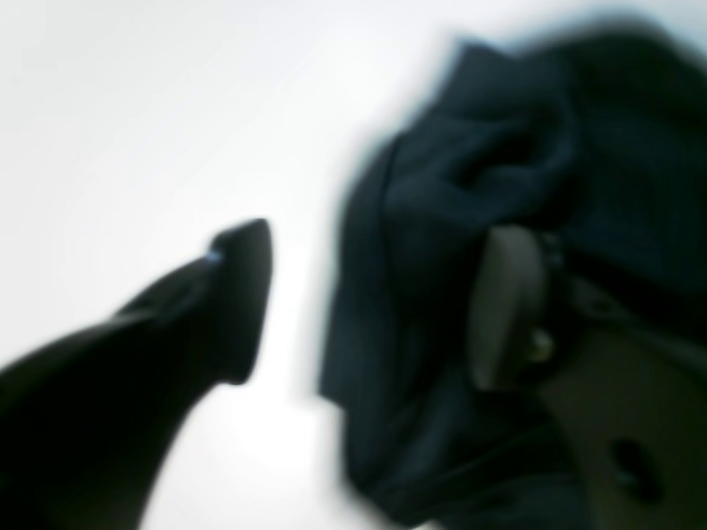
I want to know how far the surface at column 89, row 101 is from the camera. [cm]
25.4 centimeters

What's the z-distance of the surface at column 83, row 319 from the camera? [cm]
25.8 centimeters

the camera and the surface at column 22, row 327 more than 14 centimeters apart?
yes

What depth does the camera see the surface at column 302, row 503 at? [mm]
191 millimeters

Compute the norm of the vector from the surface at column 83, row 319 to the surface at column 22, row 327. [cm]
6.8 centimeters

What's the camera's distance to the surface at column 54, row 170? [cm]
26.9 centimeters

